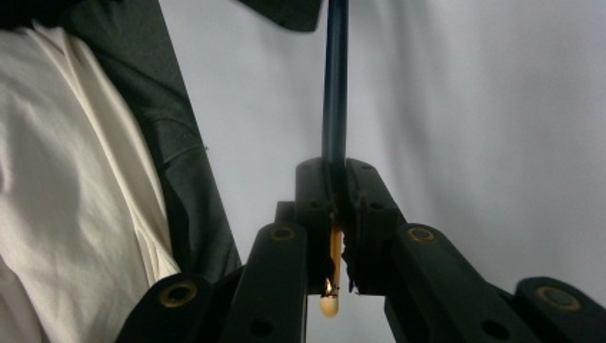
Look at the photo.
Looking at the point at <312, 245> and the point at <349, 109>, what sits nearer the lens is the point at <312, 245>.
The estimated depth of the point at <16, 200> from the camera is 21.1 cm.
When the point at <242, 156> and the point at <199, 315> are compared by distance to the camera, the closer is the point at <199, 315>.
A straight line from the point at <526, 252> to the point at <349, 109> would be 12.1 cm long.
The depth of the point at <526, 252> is 16.2 cm.
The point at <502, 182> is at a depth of 16.2 cm.
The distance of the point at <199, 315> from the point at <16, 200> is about 24.0 cm.
